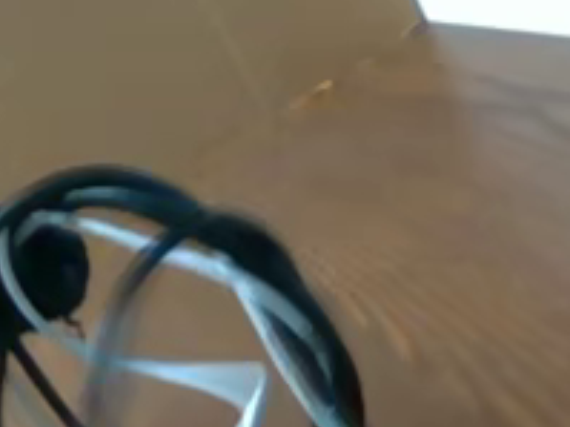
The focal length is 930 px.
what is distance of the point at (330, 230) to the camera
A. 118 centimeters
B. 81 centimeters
B. 81 centimeters

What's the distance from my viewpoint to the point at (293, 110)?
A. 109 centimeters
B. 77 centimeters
A. 109 centimeters

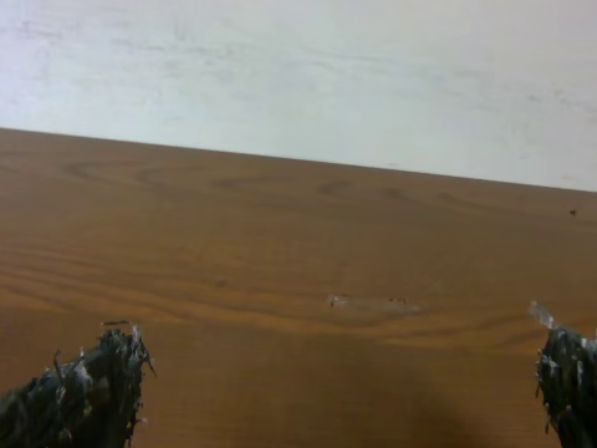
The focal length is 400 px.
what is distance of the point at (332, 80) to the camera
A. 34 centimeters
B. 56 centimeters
B. 56 centimeters

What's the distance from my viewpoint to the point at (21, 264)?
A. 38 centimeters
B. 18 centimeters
A. 38 centimeters

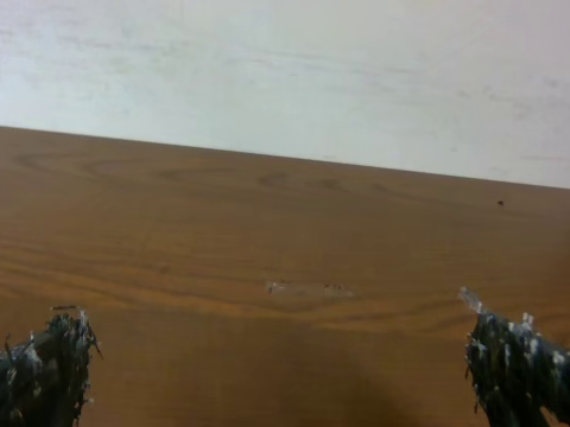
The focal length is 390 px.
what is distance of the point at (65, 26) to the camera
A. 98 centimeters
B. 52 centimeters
B. 52 centimeters

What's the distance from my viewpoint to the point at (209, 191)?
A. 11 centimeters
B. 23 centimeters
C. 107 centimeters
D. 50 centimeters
D. 50 centimeters

